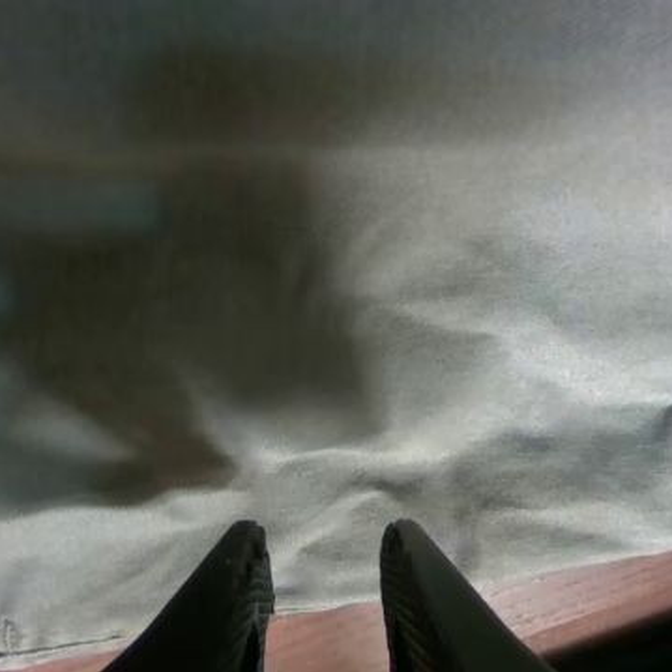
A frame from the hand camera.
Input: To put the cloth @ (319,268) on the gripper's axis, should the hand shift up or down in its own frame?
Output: up
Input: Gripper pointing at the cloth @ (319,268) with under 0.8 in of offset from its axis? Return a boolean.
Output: false
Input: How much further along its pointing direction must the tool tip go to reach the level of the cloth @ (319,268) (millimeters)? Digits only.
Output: 10
